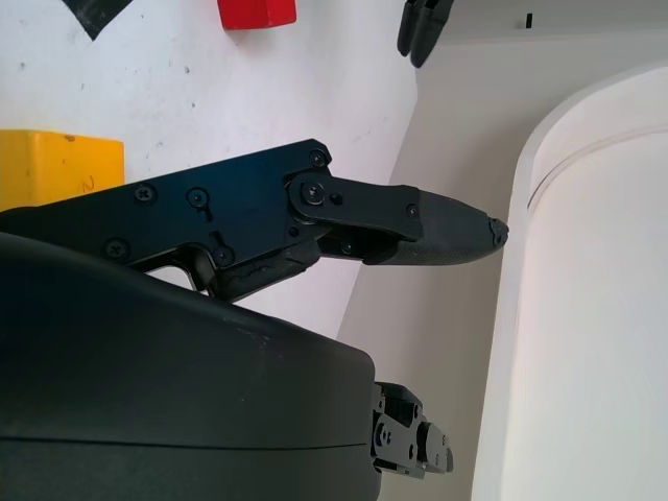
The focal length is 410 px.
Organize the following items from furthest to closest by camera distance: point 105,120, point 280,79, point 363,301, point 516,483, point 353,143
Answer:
point 363,301
point 516,483
point 353,143
point 280,79
point 105,120

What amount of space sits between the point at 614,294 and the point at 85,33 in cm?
104.1

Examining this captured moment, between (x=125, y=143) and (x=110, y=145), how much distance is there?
6.7 centimetres

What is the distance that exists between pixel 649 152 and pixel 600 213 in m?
0.249

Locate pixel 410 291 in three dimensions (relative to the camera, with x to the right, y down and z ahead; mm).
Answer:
(177, 103, 1068)

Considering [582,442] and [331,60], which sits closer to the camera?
[331,60]

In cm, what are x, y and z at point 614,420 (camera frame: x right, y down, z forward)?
(52.7, 32.6, 78.8)

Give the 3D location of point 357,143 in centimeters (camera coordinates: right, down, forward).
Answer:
(2.4, -17.8, 67.5)

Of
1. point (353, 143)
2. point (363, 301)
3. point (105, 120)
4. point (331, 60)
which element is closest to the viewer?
point (105, 120)

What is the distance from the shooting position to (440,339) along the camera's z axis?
38.87 inches

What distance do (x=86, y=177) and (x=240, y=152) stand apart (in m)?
0.199

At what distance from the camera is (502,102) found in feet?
4.155

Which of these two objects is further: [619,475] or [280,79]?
[619,475]

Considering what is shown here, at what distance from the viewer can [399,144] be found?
902mm

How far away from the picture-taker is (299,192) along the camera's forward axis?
9.0 centimetres

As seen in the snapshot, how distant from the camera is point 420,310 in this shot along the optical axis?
40.82 inches

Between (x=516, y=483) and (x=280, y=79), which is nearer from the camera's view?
(x=280, y=79)

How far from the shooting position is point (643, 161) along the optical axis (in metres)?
1.092

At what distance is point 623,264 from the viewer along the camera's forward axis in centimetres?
94.7

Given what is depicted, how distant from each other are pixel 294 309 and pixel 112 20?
395mm

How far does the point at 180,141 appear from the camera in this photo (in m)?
0.318

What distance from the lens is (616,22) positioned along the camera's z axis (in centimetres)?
129.2

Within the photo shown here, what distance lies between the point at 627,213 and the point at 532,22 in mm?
795
